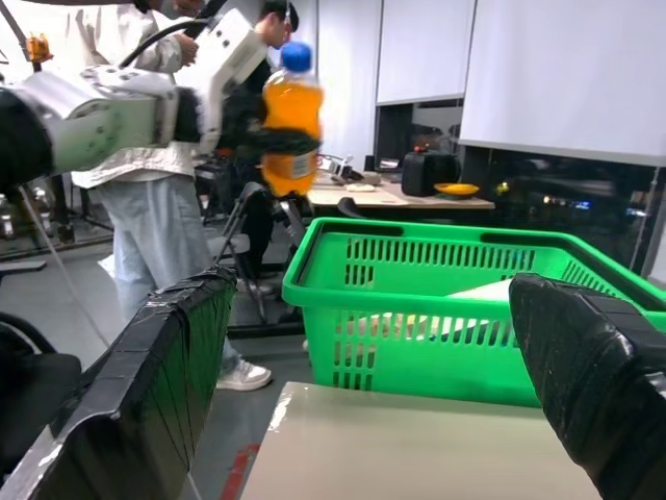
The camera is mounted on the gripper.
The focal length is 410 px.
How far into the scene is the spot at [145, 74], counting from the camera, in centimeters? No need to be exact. 33 centimeters.
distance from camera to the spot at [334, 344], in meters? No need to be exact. 0.47 meters.
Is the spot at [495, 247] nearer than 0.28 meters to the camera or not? No.
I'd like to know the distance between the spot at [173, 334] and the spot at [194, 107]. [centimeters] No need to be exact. 32 centimeters.
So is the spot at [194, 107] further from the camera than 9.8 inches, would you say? Yes.
